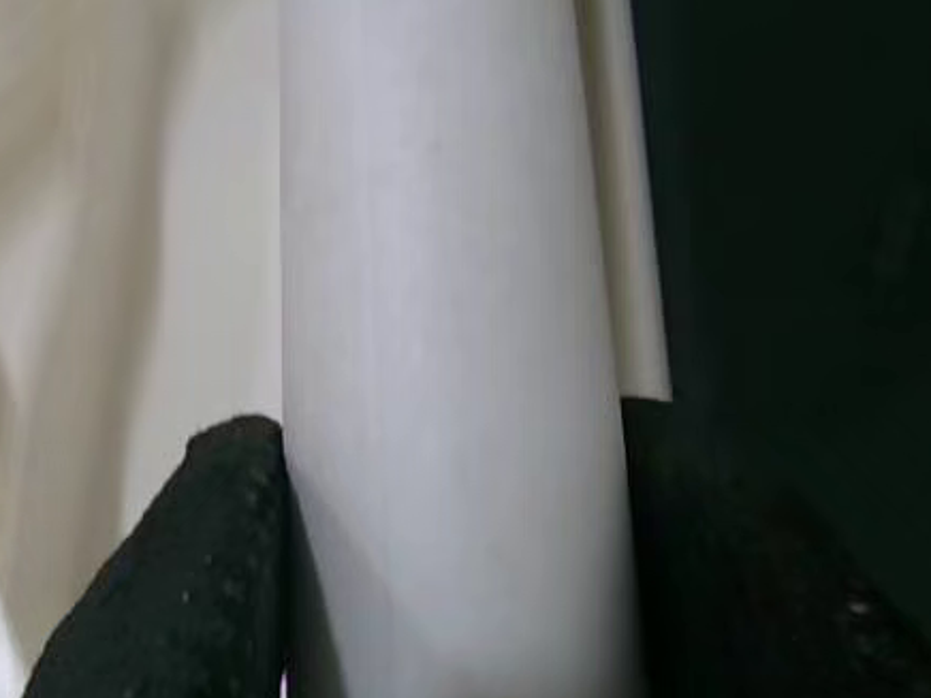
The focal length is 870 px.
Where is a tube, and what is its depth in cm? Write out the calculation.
Position in the image: (447, 368)
Endpoints: (283, 385), (611, 352)
Size in the image = √((611 - 283)² + (385 - 352)²) = 330 px
True size ≈ 3.2 cm
Distance from the camera = focal length · true size / size in the image = 870 · 3.2 / 330 = 8.4 cm
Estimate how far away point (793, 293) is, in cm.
19.1
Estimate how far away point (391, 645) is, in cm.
7.4
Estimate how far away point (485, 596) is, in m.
0.07
